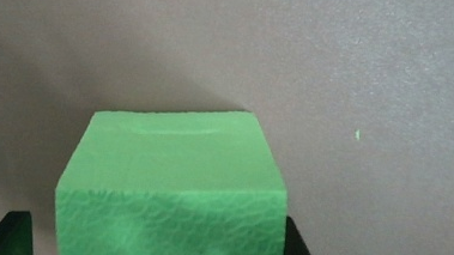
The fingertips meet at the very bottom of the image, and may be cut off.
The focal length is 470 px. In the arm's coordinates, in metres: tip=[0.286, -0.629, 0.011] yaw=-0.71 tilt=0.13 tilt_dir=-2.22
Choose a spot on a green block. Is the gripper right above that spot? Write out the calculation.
Green block: pixel (171, 200)
Spot straight below the gripper: (150, 244)
Gap right in the picture ≈ 0.009 m
Gap up in the picture ≈ 0.038 m
Picture right, in the arm's axes = (cos(yaw), sin(yaw)) = (cos(-0.71), sin(-0.71)) = (0.758, -0.652)
Picture up, in the arm's axes = (-sin(yaw), cos(yaw)) = (0.652, 0.758)
Move = gap right × picture right + gap up × picture up = 0.009 × (0.758, -0.652) + 0.038 × (0.652, 0.758) = (0.032, 0.023) m
Target = tip + move = (0.286, -0.629) + (0.032, 0.023) = (0.318, -0.606) m
Distance to move = √(0.032² + 0.023²) = 0.039 m
Lined up (within 0.02 m)? 0.039 ≥ 0.02, so no
